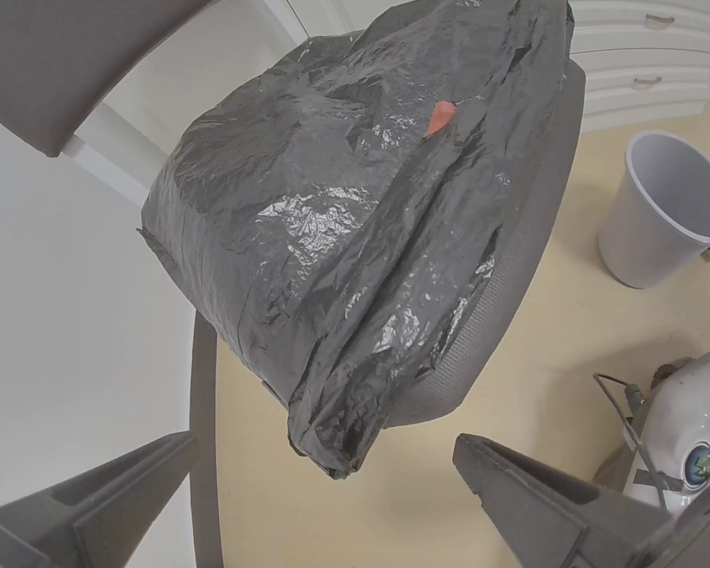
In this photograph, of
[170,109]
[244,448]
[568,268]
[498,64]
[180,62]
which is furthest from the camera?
[244,448]

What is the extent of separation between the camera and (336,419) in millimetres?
99

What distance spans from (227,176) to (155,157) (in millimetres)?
535

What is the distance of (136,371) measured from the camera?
0.530 m

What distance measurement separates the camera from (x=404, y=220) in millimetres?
122

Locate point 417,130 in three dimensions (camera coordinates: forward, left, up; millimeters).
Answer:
(169, -42, 99)

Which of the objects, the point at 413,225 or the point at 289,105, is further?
the point at 289,105

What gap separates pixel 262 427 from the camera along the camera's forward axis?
635 millimetres

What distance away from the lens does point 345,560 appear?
439 millimetres

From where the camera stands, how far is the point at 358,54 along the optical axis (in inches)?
9.80

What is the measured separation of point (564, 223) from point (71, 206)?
1.148 m

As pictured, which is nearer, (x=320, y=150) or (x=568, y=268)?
(x=320, y=150)

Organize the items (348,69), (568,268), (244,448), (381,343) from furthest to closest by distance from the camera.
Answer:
(244,448) > (568,268) > (348,69) > (381,343)

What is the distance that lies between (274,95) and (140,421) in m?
0.702

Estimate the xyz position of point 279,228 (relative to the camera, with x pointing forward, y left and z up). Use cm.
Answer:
(15.8, 4.3, 3.3)

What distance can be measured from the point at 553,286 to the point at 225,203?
2.023 ft

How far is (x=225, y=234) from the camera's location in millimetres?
168

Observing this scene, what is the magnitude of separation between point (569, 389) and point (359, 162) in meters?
0.557

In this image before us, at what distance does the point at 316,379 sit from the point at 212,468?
0.781 metres

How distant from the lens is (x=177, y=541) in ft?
1.420

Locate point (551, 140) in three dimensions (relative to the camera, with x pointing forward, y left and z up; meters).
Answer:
(0.166, -0.139, 0.100)

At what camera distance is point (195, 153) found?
0.228 m

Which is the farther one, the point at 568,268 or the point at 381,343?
the point at 568,268
